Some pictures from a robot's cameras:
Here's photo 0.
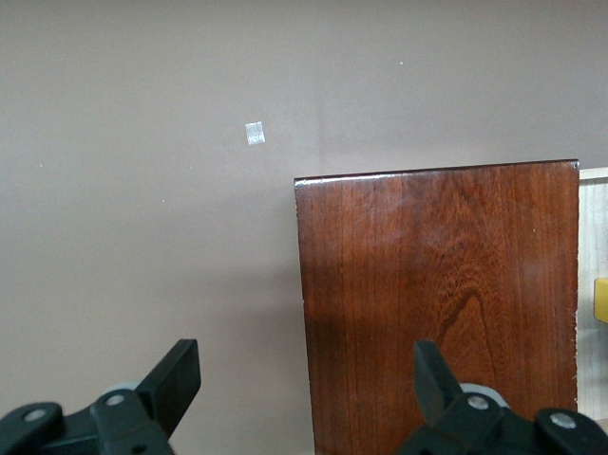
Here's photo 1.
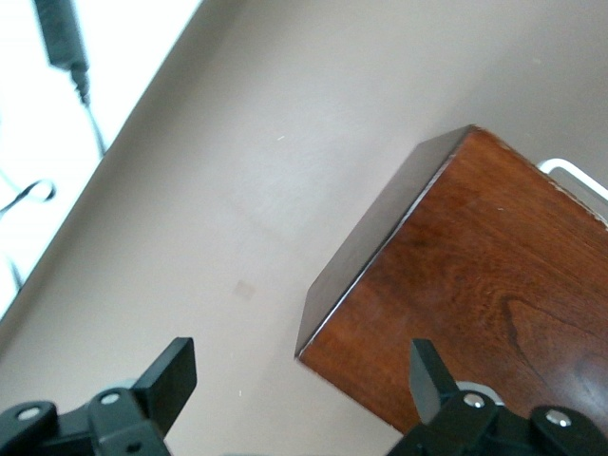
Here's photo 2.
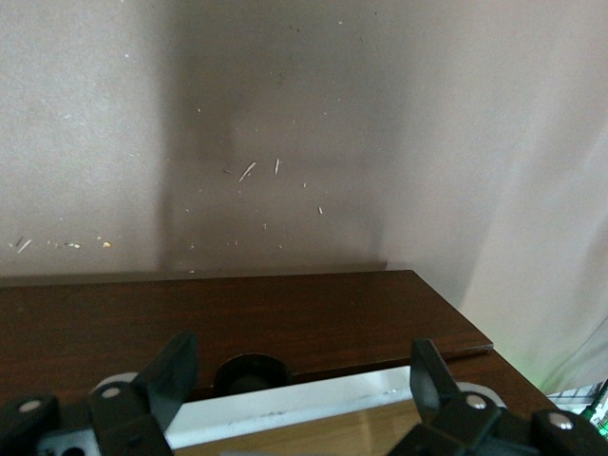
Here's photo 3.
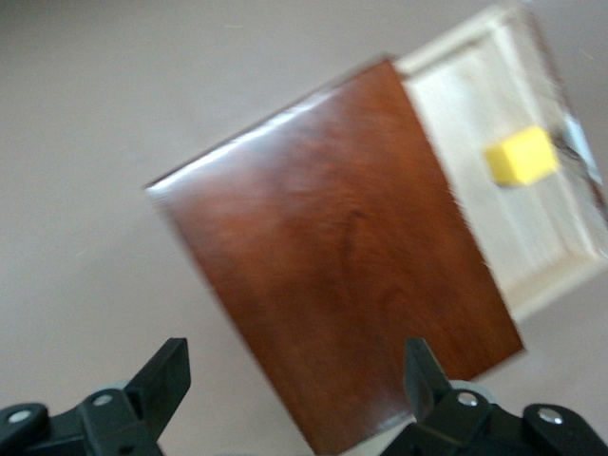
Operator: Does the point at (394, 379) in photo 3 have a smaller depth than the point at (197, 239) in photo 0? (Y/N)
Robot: Y.
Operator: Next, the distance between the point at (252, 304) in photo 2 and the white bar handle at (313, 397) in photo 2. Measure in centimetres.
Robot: About 10.0 cm.
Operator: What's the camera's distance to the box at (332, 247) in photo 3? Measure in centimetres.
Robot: About 35.8 cm.
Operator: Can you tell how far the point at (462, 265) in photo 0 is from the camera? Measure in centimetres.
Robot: About 33.6 cm.
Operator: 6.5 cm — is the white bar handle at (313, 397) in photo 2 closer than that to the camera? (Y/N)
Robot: N.
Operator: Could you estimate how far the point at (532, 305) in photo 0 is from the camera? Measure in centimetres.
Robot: About 34.0 cm.
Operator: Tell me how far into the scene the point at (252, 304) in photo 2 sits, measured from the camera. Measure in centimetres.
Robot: About 24.7 cm.
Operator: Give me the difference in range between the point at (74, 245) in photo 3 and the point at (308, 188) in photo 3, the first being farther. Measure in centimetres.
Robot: About 19.4 cm.
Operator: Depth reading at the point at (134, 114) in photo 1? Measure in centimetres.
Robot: About 52.5 cm.
